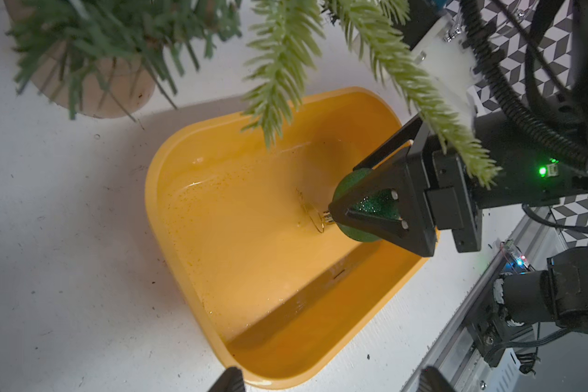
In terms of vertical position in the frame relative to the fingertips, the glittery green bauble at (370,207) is further up.
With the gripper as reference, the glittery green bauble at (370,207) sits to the right.
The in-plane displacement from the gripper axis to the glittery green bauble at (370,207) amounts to 0.045 m to the right and 0.020 m down.
